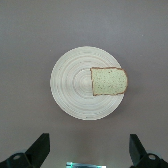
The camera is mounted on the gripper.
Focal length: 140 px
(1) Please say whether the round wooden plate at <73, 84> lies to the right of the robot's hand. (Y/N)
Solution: N
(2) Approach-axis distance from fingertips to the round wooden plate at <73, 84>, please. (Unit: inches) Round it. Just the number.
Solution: 16
